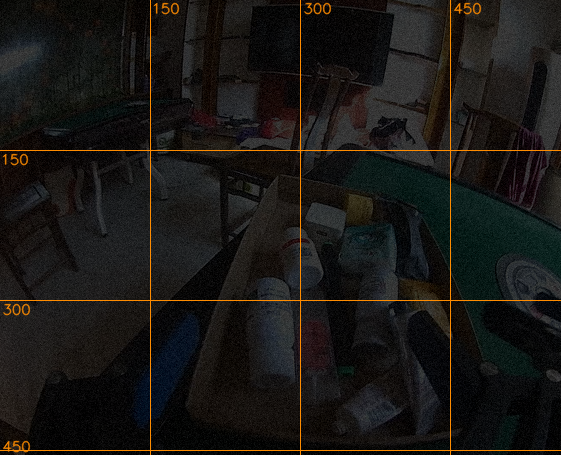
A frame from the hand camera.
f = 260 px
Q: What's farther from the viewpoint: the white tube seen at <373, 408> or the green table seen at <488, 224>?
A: Between the green table seen at <488, 224> and the white tube seen at <373, 408>, the one that lies farther from the camera is the green table.
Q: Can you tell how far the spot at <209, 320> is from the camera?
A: In this image, the depth of the spot at <209, 320> is roughly 208 mm.
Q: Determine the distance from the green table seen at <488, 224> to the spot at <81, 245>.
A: Taking depth into account, the green table seen at <488, 224> and the spot at <81, 245> are 1961 mm apart.
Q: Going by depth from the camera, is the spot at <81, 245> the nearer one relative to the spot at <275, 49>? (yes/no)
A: Yes
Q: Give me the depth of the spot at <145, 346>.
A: The spot at <145, 346> has a depth from the camera of 75 mm.
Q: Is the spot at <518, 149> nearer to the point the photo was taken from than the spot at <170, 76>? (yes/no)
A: Yes
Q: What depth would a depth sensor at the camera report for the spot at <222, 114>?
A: The z-distance from the camera to the spot at <222, 114> is 2580 mm.
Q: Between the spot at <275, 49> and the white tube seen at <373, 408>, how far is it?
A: distance from the white tube seen at <373, 408> to the spot at <275, 49> is roughly 2438 mm
